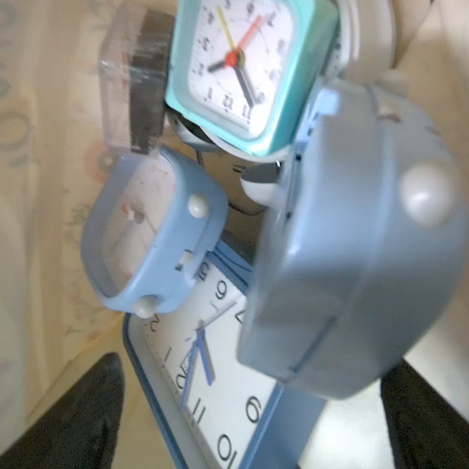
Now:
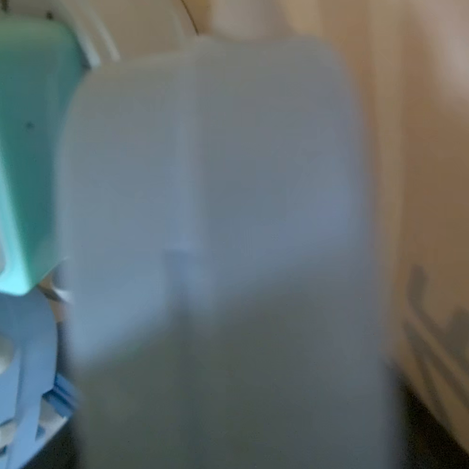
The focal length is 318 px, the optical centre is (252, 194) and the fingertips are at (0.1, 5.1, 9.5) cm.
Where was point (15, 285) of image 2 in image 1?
[260, 148]
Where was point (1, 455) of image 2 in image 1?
[178, 270]
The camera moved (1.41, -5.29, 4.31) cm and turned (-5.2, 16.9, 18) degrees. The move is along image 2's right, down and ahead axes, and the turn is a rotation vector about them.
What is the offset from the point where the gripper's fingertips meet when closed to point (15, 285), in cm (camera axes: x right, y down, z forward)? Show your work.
In image 1: (260, 148)
Lens distortion: small
With the camera's turn undone = (260, 148) rotated by (5.2, -16.9, -18) degrees = (144, 131)
Shift in y = 131 - 285 = -154 px
Pixels from centre = 131 - 194 = -63 px
Depth = (focal length * move down - pixels from centre * move ahead) / shift = (318 * (-5.29) - (-63) * 4.31) / (-154) = (-1682.22 - (-271.53)) / (-154) = -1410.69 / (-154) = 9.2 cm
Right of the camera = (x - centre x) * depth / focal length = (15 - 252) * 9.2 / 318 = -6.9 cm
Down from the camera = (y - centre y) * depth / focal length = (285 - 194) * 9.2 / 318 = 2.6 cm
Offset = (right, down, depth) - fingertips = (-6.9, 2.6, 9.2) - (0.1, 5.1, 9.5) = (-7.0, -2.5, -0.3) cm
Would closing now pinch that exact spot? no
